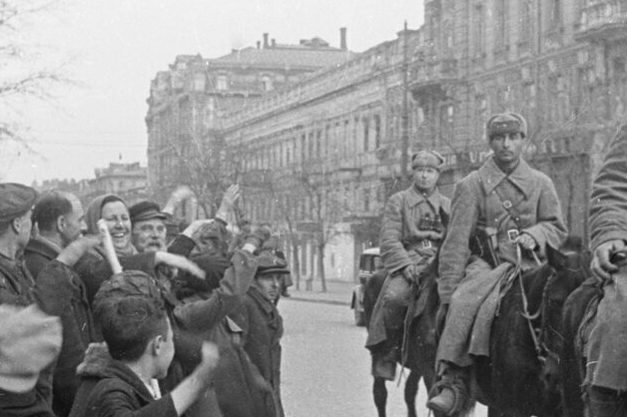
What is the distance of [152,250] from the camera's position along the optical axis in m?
8.24

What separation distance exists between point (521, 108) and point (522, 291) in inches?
868

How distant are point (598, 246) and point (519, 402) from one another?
2.66 m

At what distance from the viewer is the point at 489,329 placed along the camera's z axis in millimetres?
8577

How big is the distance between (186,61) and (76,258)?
4730cm

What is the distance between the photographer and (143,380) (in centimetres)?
448

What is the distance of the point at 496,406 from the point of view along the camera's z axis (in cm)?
856

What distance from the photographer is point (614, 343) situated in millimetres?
5631

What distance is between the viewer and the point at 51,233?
7816mm

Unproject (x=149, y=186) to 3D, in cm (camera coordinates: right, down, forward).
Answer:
(-634, -88, 5212)

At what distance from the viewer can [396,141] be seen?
119 feet

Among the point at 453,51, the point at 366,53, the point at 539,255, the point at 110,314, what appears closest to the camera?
the point at 110,314

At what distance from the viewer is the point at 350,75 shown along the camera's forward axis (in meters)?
37.3

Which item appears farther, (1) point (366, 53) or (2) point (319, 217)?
(2) point (319, 217)

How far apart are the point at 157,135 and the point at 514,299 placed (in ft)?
165

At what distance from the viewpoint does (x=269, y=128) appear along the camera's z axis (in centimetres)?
5735

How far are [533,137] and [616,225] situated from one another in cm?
2549

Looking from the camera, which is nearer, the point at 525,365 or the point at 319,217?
the point at 525,365

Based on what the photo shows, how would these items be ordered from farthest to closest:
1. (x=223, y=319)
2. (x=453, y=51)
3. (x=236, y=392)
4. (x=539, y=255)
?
(x=453, y=51)
(x=539, y=255)
(x=223, y=319)
(x=236, y=392)

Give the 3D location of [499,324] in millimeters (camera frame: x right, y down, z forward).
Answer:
(1196, 747, 8510)

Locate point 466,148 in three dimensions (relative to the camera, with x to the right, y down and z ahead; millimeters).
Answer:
(3544, -1396, 30609)

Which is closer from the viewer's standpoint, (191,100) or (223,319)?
(223,319)

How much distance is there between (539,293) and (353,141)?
114ft
